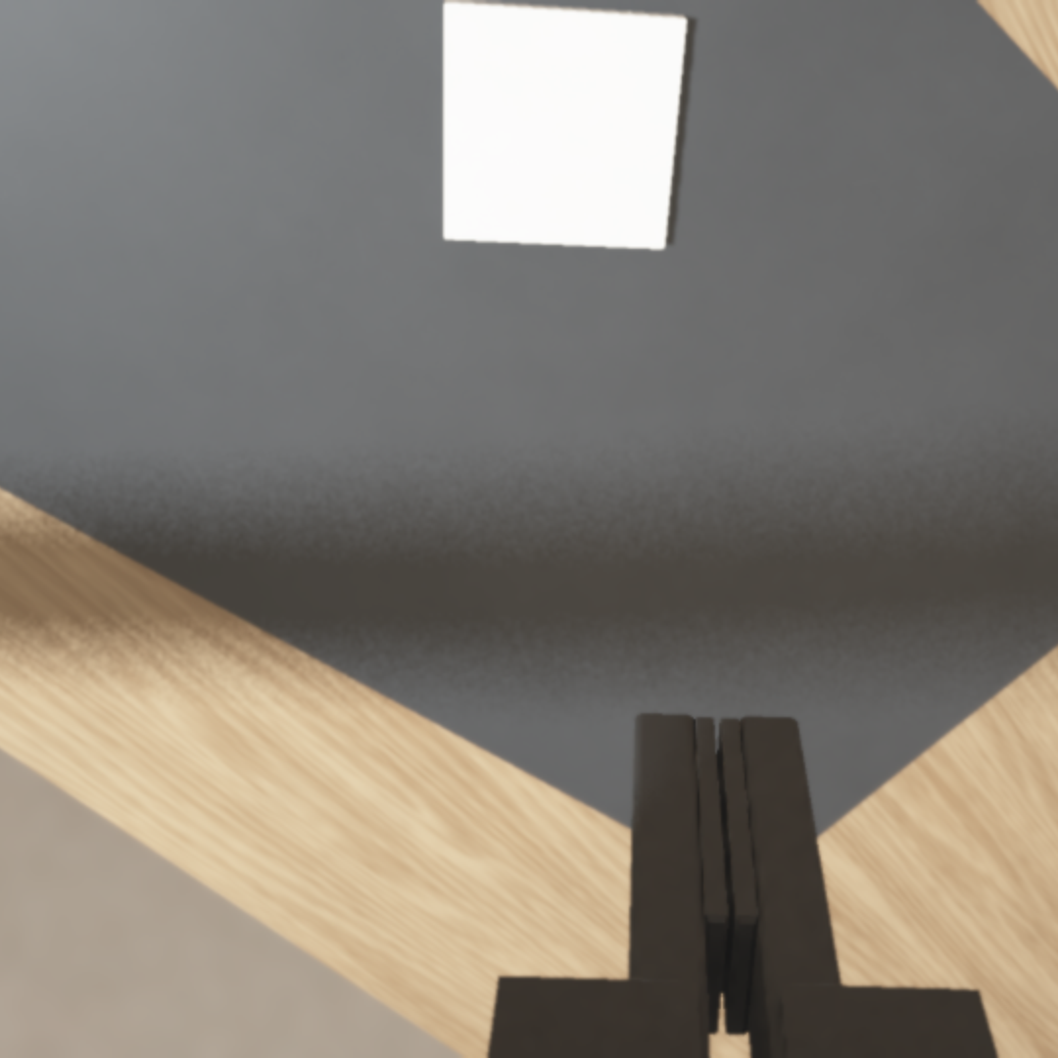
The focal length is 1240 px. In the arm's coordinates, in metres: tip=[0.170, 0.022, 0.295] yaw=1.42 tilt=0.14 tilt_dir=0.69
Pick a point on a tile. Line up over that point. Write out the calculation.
Tile: pixel (559, 124)
Where the gripper would land: (587, 133)
Offset right in the image ≈ -0.008 m
Offset up in the image ≈ 0.003 m
Image right, in the arm's axes = (cos(yaw), sin(yaw)) = (cos(1.42), sin(1.42)) = (0.150, 0.989)
Image up, in the arm's axes = (-sin(yaw), cos(yaw)) = (-0.989, 0.150)
Move = offset right * image right + offset up * image up = -0.008 * (0.150, 0.989) + 0.003 * (-0.989, 0.150) = (-0.004, -0.007) m
Target = tip + move = (0.170, 0.022) + (-0.004, -0.007) = (0.166, 0.015) m
Length of the move = sqrt((-0.004)^2 + (-0.007)^2) = 0.008 m
Lined up to begin with (within 0.02 m)? 0.008 < 0.02, so yes
